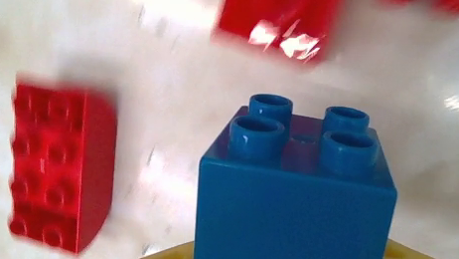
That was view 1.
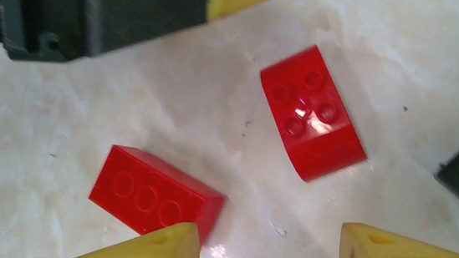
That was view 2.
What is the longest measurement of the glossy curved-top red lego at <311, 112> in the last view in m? Approximately 0.058 m
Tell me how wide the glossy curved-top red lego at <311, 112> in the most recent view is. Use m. Approximately 0.031 m
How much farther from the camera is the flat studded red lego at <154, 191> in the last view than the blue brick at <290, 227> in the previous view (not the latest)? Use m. 0.101 m
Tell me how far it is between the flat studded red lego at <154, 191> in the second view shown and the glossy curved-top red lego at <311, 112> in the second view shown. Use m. Approximately 0.086 m
